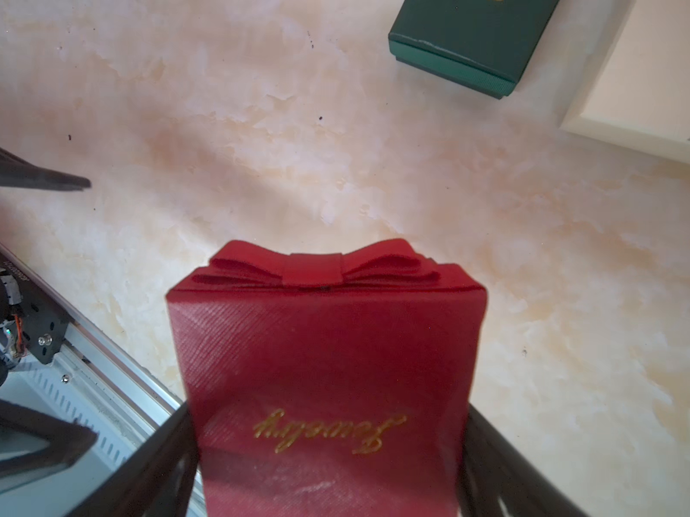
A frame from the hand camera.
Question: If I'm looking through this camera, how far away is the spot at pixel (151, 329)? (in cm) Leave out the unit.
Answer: 29.0

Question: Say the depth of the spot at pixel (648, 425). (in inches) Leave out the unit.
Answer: 8.3

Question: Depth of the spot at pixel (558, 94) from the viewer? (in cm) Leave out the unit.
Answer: 20.2

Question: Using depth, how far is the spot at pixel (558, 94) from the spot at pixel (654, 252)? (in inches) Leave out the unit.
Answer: 4.4

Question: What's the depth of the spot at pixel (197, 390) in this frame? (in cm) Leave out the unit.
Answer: 6.8

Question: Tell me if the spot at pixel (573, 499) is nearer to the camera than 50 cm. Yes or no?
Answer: yes

